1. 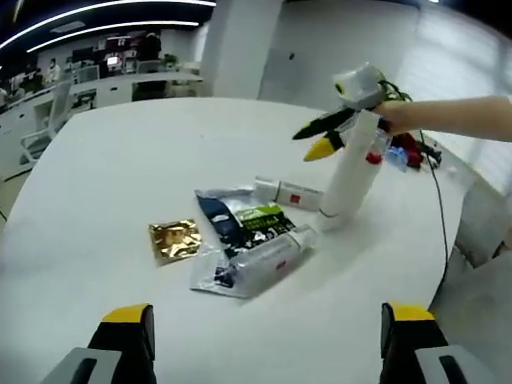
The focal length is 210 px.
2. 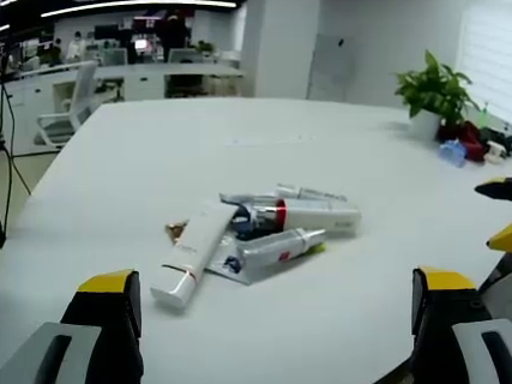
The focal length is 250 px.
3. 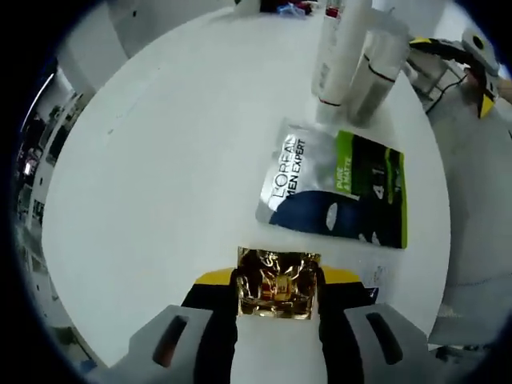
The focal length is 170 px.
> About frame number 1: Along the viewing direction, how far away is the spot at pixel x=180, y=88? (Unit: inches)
~126.5 inches.
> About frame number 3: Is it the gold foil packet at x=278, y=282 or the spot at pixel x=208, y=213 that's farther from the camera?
The spot at pixel x=208, y=213.
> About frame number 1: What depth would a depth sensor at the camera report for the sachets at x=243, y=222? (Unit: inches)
~11.3 inches.
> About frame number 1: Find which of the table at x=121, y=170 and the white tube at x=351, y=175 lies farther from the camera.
The table.
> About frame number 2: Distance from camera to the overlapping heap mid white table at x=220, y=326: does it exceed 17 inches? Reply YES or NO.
NO.
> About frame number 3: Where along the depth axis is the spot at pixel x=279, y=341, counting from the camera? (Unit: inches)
~4.4 inches.
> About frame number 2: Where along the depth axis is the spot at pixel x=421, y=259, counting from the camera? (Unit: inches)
~12.7 inches.
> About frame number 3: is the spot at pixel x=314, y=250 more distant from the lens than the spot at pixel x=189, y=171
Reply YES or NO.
NO.
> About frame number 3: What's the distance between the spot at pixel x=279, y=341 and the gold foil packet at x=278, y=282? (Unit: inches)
~2.5 inches.
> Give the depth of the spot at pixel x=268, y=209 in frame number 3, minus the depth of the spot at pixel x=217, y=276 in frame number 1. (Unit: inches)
-2.5 inches.
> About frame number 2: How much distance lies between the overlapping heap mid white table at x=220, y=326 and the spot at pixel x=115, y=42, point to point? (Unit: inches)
~226.6 inches.
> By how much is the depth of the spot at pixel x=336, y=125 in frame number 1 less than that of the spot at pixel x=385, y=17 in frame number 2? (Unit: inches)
67.6 inches.
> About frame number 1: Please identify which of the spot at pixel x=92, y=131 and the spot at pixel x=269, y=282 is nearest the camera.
The spot at pixel x=269, y=282.
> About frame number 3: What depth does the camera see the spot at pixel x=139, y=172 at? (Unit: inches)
~6.4 inches.
